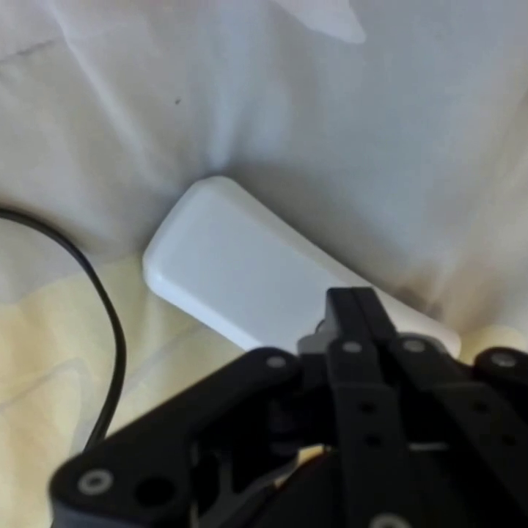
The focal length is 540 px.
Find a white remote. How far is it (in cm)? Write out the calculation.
Location: (243, 273)
Edge pixels: (211, 328), (288, 226)
Span in pixels = √((288 − 211)² + (328 − 226)²) = 128 px
Actual span ≈ 4.4 cm
Depth = focal length × actual span ÷ span in pixels = 540 × 4.4 ÷ 128 = 18.6 cm
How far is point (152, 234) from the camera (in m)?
0.19
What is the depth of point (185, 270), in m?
0.18
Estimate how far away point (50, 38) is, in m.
0.16
